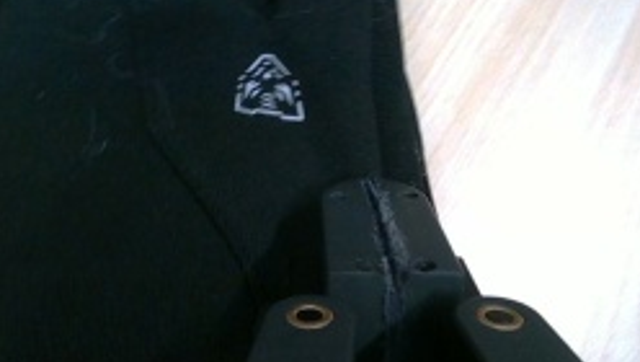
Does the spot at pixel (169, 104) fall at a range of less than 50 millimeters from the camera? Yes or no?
No.
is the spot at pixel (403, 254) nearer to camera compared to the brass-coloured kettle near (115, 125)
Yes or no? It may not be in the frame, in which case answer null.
null
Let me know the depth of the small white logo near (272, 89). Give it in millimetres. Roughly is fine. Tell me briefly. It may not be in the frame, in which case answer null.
I'd say 117 millimeters.
